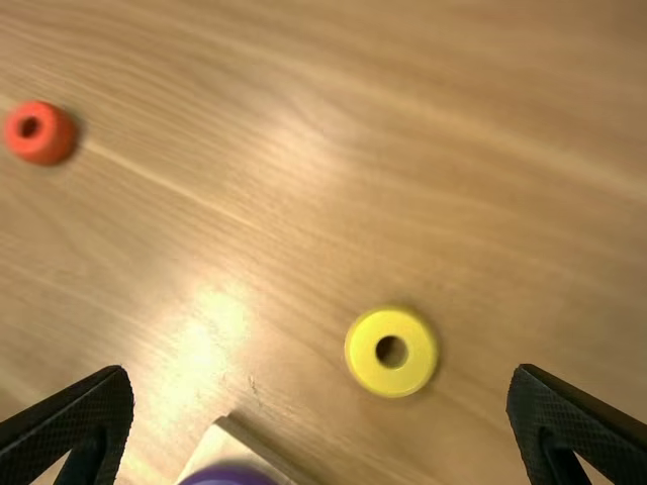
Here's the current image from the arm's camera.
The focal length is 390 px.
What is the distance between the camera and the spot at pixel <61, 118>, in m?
The camera is 0.265 m from the spot at pixel <61, 118>.
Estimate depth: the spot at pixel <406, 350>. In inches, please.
About 8.2 in.
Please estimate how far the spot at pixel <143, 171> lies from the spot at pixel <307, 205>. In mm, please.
Estimated: 117 mm.
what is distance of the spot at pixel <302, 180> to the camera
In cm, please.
The spot at pixel <302, 180> sits about 24.9 cm away.
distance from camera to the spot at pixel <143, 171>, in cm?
Maybe 26.6 cm.
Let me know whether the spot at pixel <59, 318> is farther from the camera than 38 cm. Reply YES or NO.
NO
